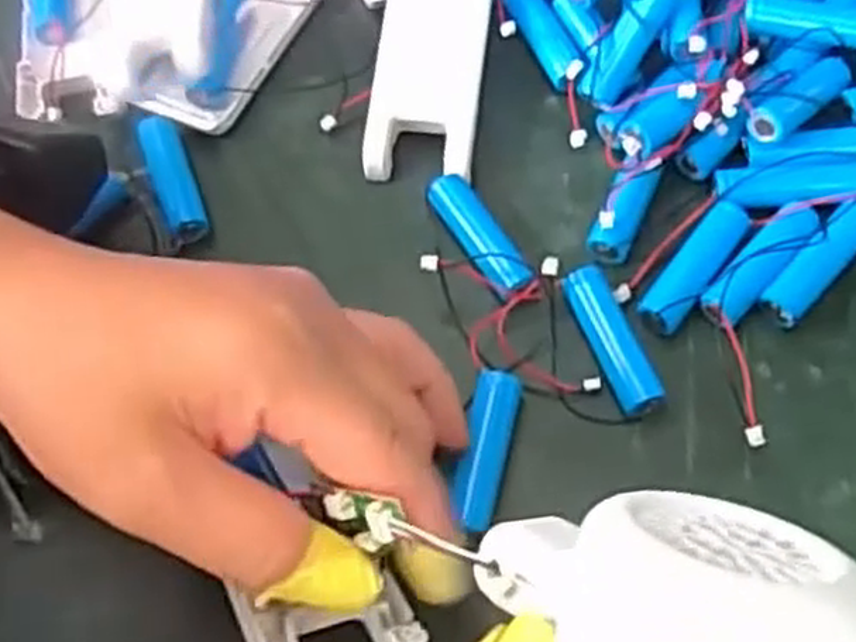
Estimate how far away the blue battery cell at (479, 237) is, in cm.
35.5
